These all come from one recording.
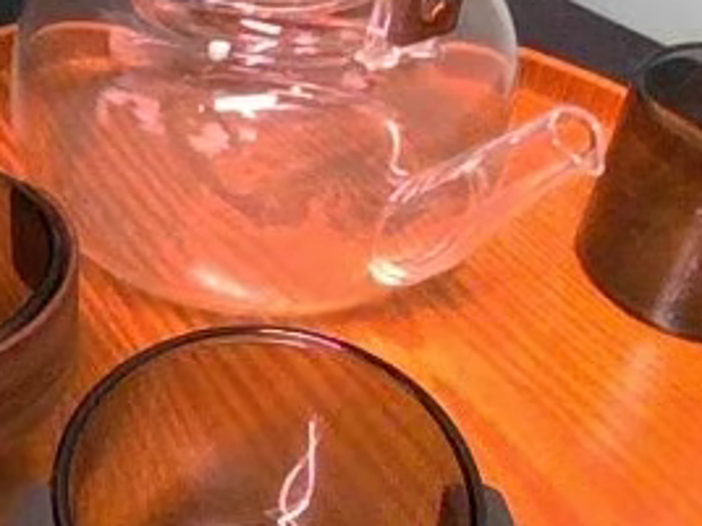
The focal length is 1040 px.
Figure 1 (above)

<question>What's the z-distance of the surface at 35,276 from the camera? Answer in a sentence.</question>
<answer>The estimated depth of the surface at 35,276 from the camera is 22.0 centimeters.</answer>
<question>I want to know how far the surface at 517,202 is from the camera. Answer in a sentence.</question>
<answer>In this image, the depth of the surface at 517,202 is roughly 23.5 centimeters.</answer>
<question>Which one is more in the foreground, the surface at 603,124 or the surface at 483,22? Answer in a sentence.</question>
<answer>Of the surface at 603,124 and the surface at 483,22, the lower depth value goes to the surface at 483,22.</answer>
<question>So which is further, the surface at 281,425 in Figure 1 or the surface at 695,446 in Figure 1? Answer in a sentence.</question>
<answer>Between the surface at 281,425 in Figure 1 and the surface at 695,446 in Figure 1, the object deeper in the scene is the surface at 695,446 in Figure 1.</answer>
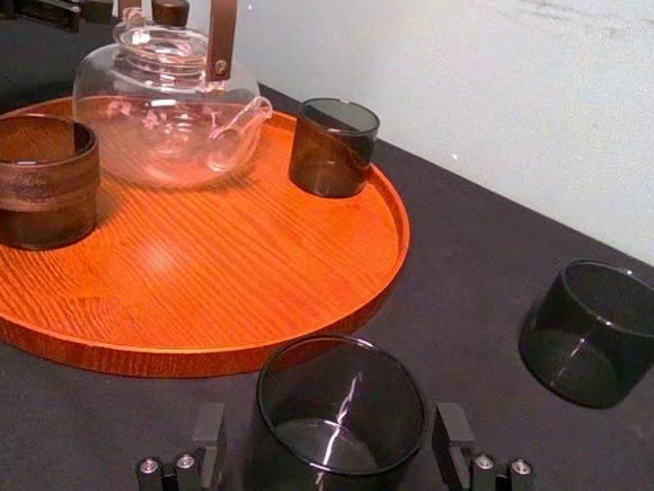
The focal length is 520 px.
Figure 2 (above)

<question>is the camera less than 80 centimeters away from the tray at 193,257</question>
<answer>Yes</answer>
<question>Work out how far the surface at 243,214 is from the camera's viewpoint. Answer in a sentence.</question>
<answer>The surface at 243,214 has a depth from the camera of 37.8 centimeters.</answer>
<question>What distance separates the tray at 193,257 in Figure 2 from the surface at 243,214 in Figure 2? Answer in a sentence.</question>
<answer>Measured in 3D, the distance from the tray at 193,257 in Figure 2 to the surface at 243,214 in Figure 2 is 6.5 centimeters.</answer>
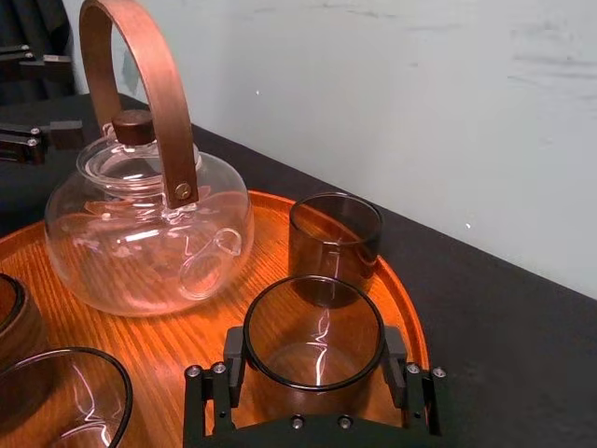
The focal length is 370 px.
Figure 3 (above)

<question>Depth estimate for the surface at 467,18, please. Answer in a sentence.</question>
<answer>In camera coordinates, the surface at 467,18 has a depth of 28.1 centimeters.</answer>
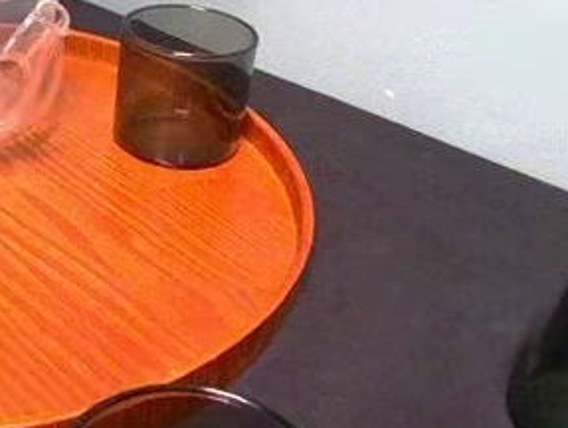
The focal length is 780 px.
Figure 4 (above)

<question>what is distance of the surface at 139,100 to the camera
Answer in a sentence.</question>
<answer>The surface at 139,100 appears at a camera distance of 37.1 centimeters.</answer>
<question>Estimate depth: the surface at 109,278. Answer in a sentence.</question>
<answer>Along the camera's viewing axis, the surface at 109,278 is 29.8 centimeters out.</answer>
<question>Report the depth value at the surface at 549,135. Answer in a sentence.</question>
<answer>The surface at 549,135 lies at roughly 46.1 centimeters from the camera.</answer>
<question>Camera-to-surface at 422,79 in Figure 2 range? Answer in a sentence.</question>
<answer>Measured from the camera, the surface at 422,79 in Figure 2 is 51.5 centimeters away.</answer>
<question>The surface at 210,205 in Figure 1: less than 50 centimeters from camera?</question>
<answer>Yes</answer>
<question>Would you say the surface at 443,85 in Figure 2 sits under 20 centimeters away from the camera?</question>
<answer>No</answer>
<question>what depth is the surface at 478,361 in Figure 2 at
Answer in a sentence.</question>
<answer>From the lens, the surface at 478,361 in Figure 2 is about 30.4 centimeters away.</answer>
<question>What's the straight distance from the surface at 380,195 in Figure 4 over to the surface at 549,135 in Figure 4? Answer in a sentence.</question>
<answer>From the surface at 380,195 in Figure 4 to the surface at 549,135 in Figure 4 it is 11.5 centimeters.</answer>
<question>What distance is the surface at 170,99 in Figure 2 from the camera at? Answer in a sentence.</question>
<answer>The surface at 170,99 in Figure 2 has a depth from the camera of 34.8 centimeters.</answer>
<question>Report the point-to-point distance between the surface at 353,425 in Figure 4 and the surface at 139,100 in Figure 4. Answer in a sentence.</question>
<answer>The actual distance between the surface at 353,425 in Figure 4 and the surface at 139,100 in Figure 4 is close to 18.9 centimeters.</answer>
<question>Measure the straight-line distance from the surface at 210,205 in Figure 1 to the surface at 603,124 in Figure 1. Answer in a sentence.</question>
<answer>The segment joining the surface at 210,205 in Figure 1 and the surface at 603,124 in Figure 1 has a length of 18.0 centimeters.</answer>
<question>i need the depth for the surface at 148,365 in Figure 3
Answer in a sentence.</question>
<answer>The surface at 148,365 in Figure 3 sits 22.0 centimeters from the camera.</answer>
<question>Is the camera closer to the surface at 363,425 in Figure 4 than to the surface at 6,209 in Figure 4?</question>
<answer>Yes</answer>
